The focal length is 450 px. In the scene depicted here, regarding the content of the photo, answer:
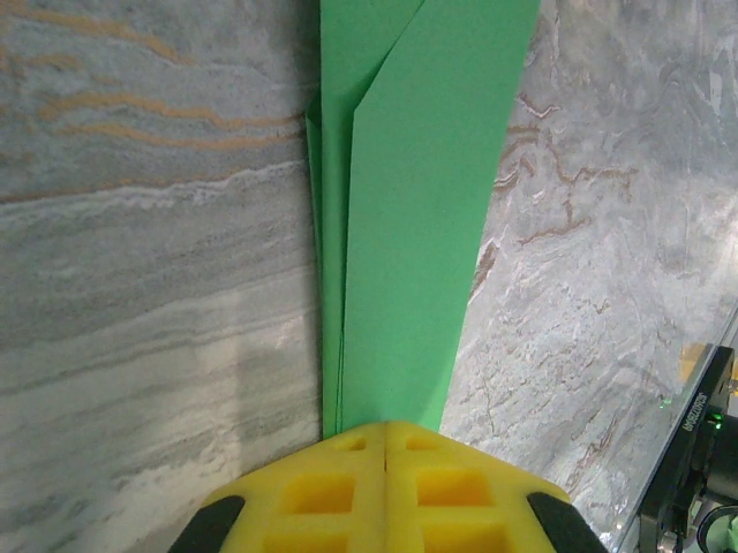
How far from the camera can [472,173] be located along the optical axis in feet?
0.314

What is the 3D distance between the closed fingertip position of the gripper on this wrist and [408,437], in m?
0.013

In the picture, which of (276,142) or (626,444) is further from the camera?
(626,444)

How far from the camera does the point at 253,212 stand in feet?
0.224

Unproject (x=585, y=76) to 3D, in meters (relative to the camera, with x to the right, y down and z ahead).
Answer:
(0.065, -0.062, 0.138)

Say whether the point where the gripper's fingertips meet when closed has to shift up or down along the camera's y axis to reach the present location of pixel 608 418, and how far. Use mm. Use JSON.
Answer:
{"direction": "down", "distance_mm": 29}

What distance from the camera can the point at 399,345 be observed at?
9.1cm

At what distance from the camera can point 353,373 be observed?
0.276 ft

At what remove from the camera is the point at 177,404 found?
6.4cm

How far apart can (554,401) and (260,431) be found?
0.117 m

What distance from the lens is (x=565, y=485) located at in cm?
17.6

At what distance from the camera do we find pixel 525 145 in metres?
0.119

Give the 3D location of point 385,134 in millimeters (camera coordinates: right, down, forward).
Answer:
(2, -25, 78)

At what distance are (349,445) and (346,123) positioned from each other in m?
0.055

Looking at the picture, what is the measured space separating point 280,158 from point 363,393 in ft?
0.150

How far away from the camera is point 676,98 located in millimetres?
202

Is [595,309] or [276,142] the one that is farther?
[595,309]

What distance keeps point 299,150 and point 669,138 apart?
202 millimetres

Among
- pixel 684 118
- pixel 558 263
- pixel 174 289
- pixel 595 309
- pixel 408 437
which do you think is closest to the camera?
pixel 174 289

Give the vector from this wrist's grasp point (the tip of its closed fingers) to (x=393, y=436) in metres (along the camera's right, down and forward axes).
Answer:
(0.002, -0.006, -0.011)

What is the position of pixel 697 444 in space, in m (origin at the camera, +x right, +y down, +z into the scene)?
(0.224, 0.116, 0.311)

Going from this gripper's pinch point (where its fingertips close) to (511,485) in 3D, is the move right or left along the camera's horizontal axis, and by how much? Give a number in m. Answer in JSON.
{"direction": "right", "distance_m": 0.018}

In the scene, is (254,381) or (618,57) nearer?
(254,381)

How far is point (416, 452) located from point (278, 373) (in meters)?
0.027

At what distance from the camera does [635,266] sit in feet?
0.645

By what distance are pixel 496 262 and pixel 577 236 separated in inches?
1.94

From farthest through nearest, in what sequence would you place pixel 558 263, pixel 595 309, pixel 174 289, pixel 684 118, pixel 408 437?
pixel 684 118
pixel 595 309
pixel 558 263
pixel 408 437
pixel 174 289
